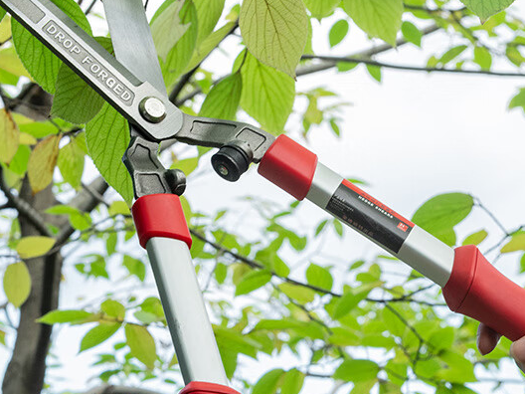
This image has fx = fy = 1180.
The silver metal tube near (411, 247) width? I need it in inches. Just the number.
1.0
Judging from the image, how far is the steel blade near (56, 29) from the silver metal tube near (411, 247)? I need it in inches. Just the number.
10.2
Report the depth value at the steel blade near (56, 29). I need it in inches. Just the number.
28.0
